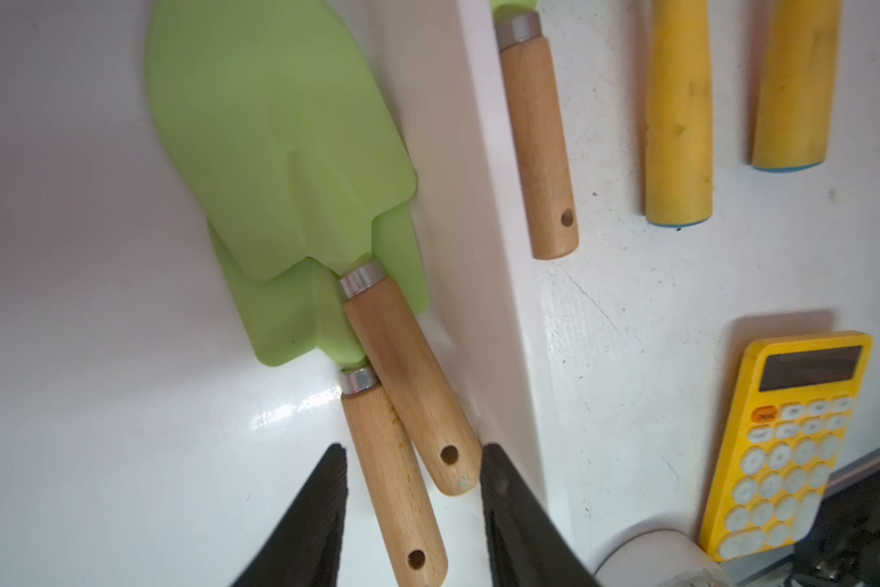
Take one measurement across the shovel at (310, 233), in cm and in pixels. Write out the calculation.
Actual span ≈ 7.0 cm
Opposite edges: (240, 268), (416, 181)
Span in the image = √((416 − 240)² + (268 − 181)²) = 196 px
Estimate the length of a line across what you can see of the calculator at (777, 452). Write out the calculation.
Actual span ≈ 13.4 cm
Opposite edges: (749, 553), (812, 335)
Span in the image = √((812 − 749)² + (553 − 335)²) = 227 px
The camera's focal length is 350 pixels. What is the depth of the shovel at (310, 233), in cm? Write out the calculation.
Distance from the camera = focal length × actual span ÷ span in the image = 350 × 7.0 ÷ 196 = 12.5 cm
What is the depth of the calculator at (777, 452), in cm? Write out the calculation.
Distance from the camera = focal length × actual span ÷ span in the image = 350 × 13.4 ÷ 227 = 20.7 cm
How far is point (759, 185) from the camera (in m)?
0.183
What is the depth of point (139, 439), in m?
0.136
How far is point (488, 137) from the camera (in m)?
0.082
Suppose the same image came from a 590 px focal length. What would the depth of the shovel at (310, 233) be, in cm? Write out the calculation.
Distance from the camera = focal length × actual span ÷ span in the image = 590 × 7.0 ÷ 196 = 21.1 cm
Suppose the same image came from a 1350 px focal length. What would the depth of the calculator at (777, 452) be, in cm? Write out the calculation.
Distance from the camera = focal length × actual span ÷ span in the image = 1350 × 13.4 ÷ 227 = 79.7 cm
